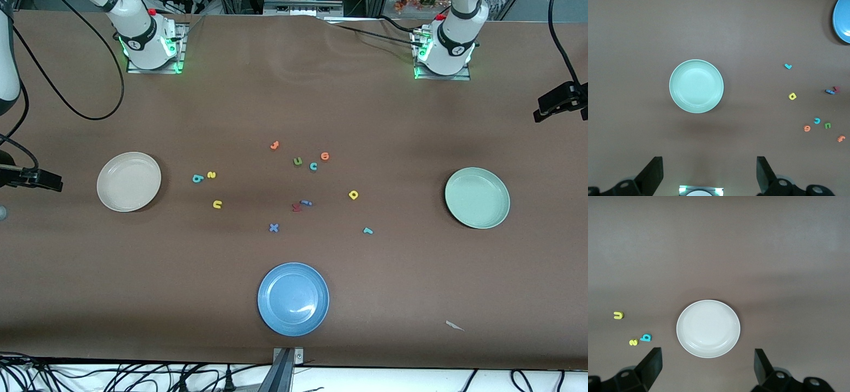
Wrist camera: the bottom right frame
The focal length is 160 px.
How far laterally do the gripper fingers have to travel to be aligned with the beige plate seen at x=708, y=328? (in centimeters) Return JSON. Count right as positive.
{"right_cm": -2.3}

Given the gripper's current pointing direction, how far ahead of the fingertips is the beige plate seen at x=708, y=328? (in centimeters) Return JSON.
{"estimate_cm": 34.3}

